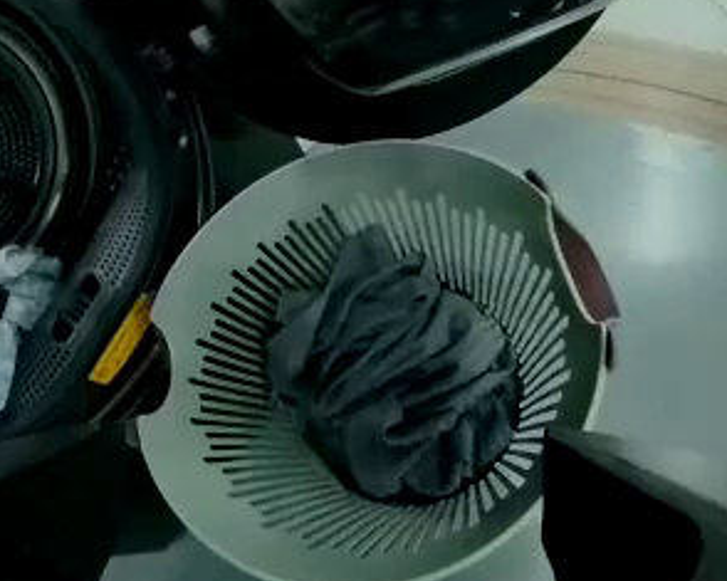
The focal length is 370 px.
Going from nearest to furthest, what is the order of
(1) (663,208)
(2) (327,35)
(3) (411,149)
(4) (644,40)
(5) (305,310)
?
(2) (327,35) → (3) (411,149) → (5) (305,310) → (1) (663,208) → (4) (644,40)

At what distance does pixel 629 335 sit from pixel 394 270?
318 mm

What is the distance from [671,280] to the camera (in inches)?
17.18

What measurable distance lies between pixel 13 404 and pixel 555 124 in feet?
2.88

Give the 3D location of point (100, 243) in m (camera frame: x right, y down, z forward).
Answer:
(-0.259, -0.042, 0.313)

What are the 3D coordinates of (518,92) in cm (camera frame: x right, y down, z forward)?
(17.7, -21.8, 37.0)

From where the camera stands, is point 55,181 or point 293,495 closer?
point 293,495

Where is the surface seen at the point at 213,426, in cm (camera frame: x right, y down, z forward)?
(-14.4, 13.6, 34.0)

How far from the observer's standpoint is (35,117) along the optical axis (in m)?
0.46

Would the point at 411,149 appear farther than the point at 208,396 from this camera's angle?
No

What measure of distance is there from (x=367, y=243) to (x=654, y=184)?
480 millimetres

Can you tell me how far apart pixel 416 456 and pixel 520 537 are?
0.16 m

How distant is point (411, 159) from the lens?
305 millimetres

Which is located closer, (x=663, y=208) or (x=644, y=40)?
(x=663, y=208)

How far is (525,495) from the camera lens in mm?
201

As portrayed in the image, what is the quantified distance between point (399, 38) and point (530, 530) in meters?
0.50

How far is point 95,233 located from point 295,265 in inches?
8.64

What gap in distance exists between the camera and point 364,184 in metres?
0.35

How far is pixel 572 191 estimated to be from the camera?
0.54 meters

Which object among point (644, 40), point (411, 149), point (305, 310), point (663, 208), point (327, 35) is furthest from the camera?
point (644, 40)

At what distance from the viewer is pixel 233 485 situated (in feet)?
0.97

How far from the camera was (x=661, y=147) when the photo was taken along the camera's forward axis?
1.716ft

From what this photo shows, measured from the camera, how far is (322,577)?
194 millimetres
